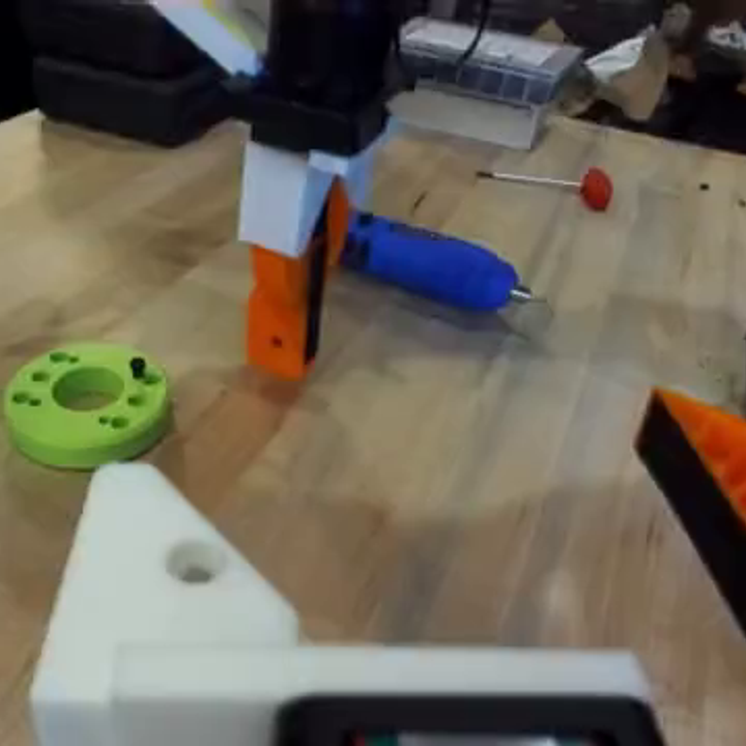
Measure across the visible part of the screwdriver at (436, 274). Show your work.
Actual size ≈ 4.3 cm
Edges: (430, 297), (448, 237)
Apparent size = √((448 - 430)² + (297 - 237)²) = 63 px
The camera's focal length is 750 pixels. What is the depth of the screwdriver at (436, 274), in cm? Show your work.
Depth = focal length × actual size / apparent size = 750 × 4.3 / 63 = 51.2 cm
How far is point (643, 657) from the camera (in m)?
0.33
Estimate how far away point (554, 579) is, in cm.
35.6
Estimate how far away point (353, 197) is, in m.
0.41
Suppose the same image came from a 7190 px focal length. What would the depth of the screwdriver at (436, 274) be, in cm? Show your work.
Depth = focal length × actual size / apparent size = 7190 × 4.3 / 63 = 490.7 cm
